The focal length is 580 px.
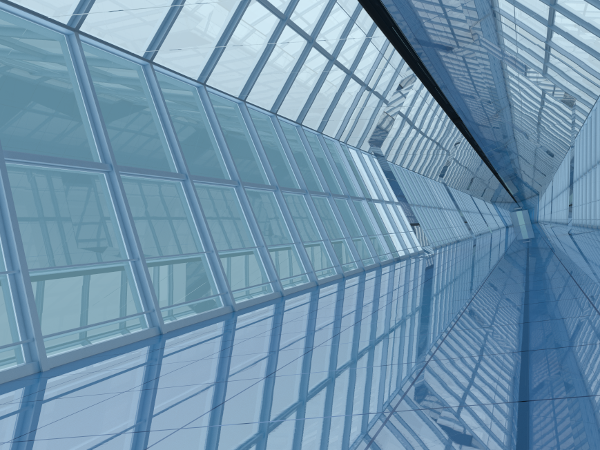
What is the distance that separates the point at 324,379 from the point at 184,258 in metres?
35.0

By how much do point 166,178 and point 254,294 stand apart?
2443 cm

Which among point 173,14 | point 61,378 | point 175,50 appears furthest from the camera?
point 175,50

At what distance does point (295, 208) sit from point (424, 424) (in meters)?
31.0

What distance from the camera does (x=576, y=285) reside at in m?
6.00

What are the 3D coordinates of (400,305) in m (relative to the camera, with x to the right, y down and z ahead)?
(1.09, 0.82, 6.84)

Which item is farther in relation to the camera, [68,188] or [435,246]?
[68,188]

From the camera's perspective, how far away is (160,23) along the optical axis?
821cm

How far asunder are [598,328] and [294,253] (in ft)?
94.5

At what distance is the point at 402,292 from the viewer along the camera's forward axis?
27.7 ft

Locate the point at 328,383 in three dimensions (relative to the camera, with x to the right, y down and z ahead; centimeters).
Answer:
(16, 80, 353)

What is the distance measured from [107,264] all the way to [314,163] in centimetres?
2812

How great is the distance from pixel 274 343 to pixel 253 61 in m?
6.19

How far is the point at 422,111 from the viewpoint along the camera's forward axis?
1488cm

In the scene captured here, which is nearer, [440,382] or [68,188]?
[440,382]

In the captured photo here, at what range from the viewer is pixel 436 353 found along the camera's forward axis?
12.6 feet

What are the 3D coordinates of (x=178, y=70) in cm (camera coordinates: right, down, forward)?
(-242, -295, 1131)

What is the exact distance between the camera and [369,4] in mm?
7387

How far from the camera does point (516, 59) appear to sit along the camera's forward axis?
470 inches

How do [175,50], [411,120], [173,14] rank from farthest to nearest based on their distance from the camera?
[411,120] → [175,50] → [173,14]

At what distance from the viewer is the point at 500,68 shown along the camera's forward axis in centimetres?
1223

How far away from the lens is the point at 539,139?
26.7 metres

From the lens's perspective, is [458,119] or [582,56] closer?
[582,56]
